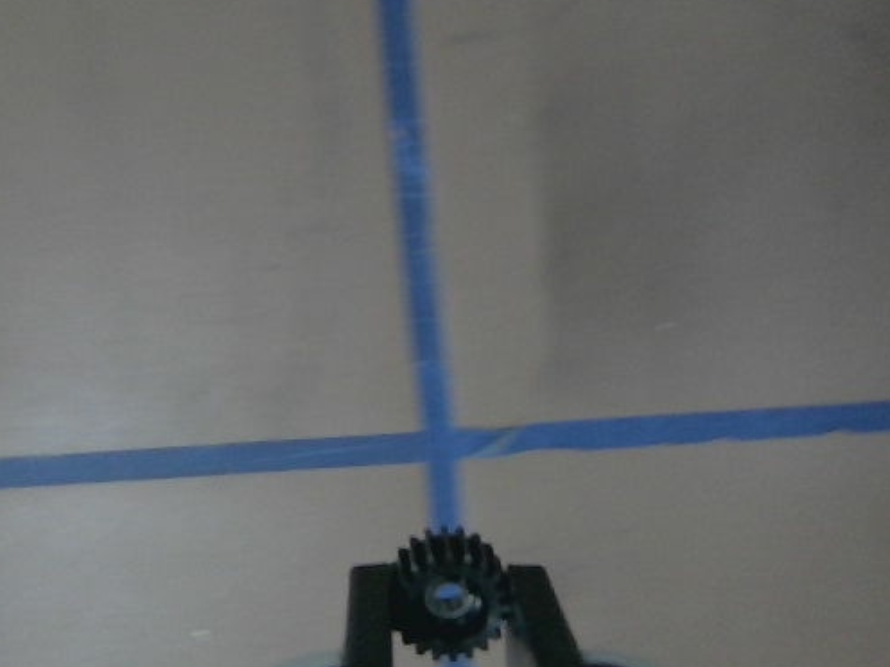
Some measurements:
> What width must the gripper clear to close on the small black toothed bearing gear?
About 2.0 cm
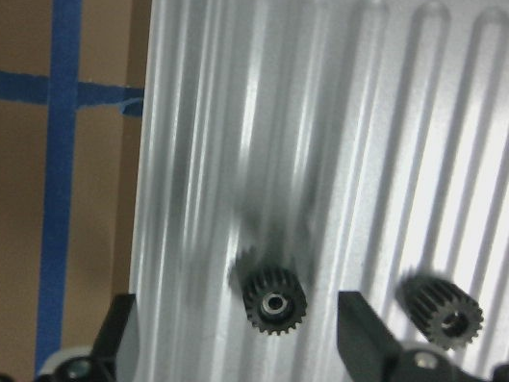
> What width must the gripper clear to close on the gear at pixel (x=274, y=297)?
About 2.1 cm
